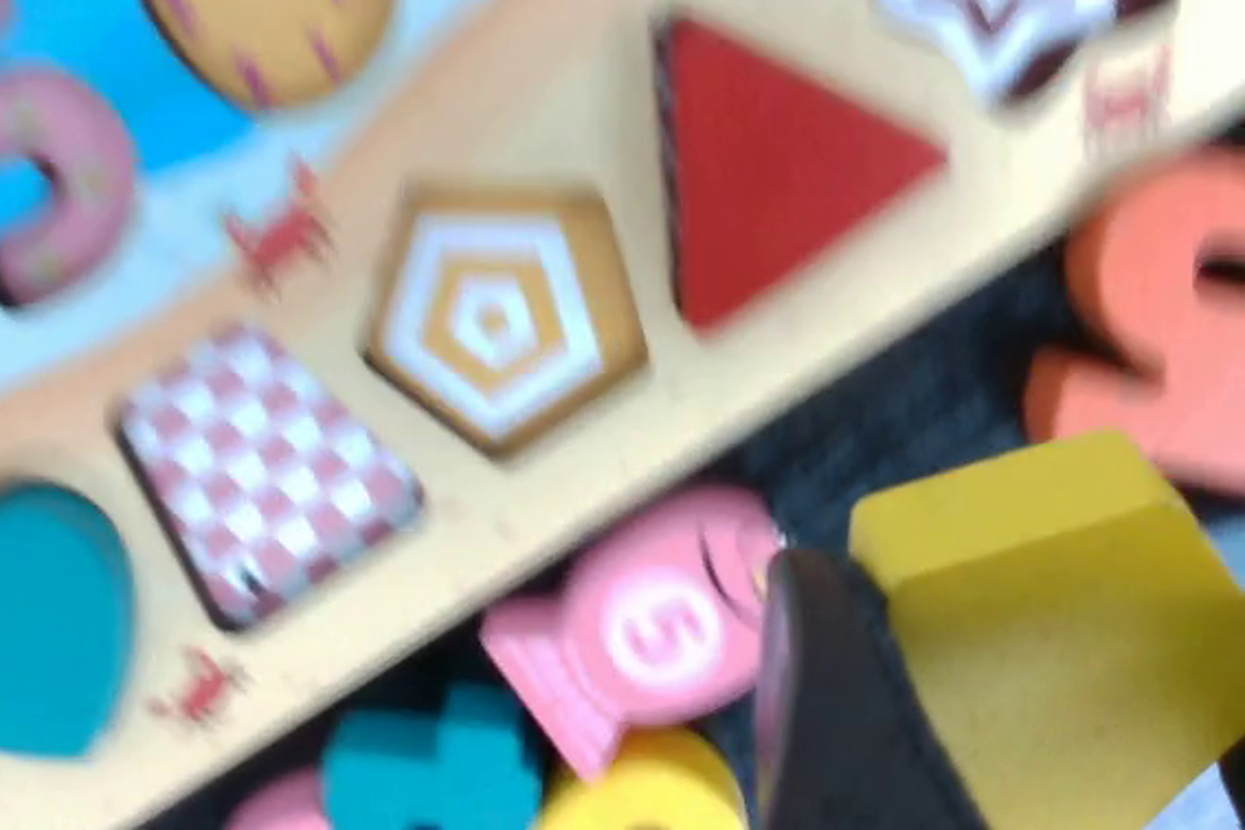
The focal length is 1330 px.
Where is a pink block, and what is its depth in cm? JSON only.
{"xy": [646, 642], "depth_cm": 17.1}
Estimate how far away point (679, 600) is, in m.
0.17
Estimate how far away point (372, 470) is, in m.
0.18
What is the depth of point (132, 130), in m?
0.17
